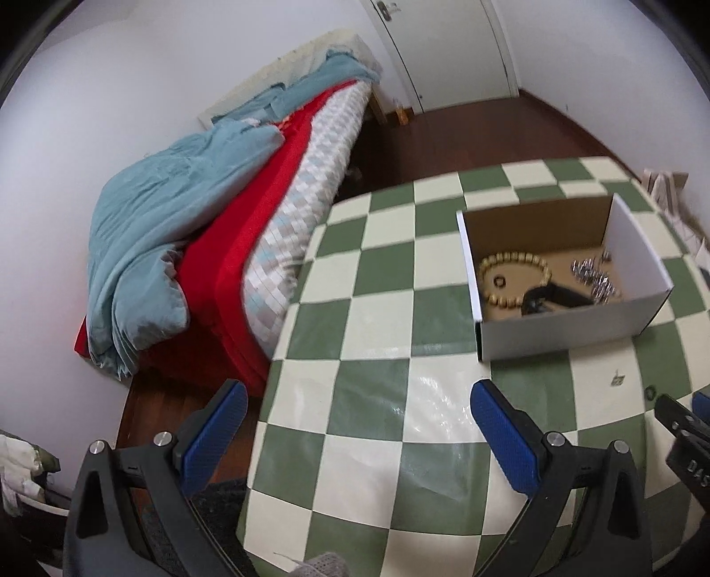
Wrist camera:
From the camera's viewpoint, the farther of the spot at pixel (157,431) and the spot at pixel (442,340) is the spot at pixel (157,431).
The estimated depth of the spot at pixel (506,371) from the camera is 0.201m.
Of the spot at pixel (222,341) and the spot at pixel (250,447), nearest the camera position is the spot at pixel (222,341).
Taking depth into account, the spot at pixel (250,447) and the spot at pixel (222,341) are 0.512m apart.
Between the spot at pixel (513,315) and the spot at pixel (519,137), the object deeper in the scene is the spot at pixel (519,137).
